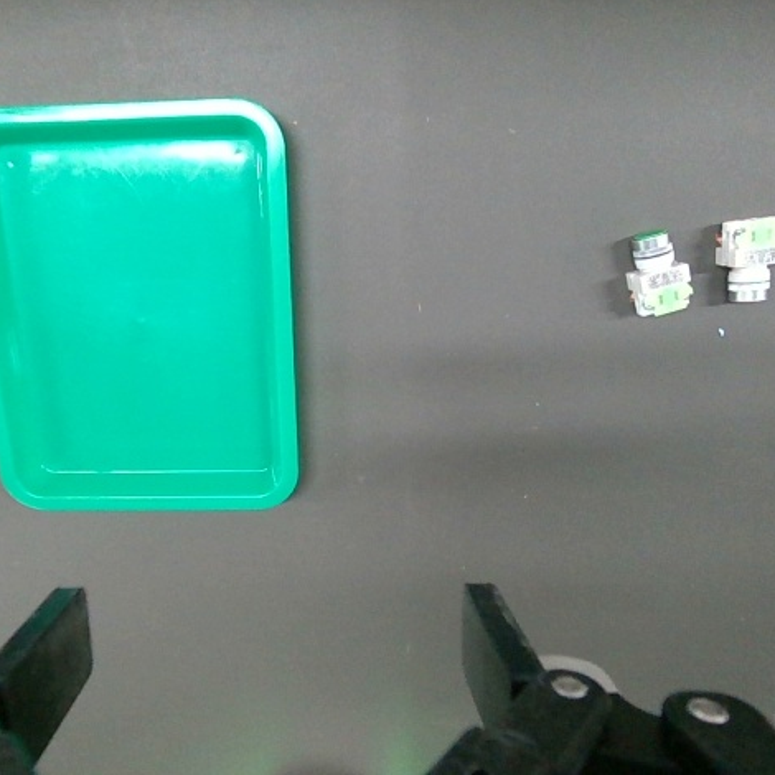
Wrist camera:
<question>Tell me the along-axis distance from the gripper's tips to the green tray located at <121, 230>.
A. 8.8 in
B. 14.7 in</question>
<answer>B</answer>
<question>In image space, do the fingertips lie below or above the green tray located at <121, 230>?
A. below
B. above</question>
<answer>A</answer>
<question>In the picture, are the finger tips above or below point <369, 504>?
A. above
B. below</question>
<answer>B</answer>
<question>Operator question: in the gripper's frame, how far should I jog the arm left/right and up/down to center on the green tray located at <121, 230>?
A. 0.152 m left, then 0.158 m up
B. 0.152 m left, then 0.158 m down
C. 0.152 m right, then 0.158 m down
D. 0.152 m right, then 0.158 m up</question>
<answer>A</answer>
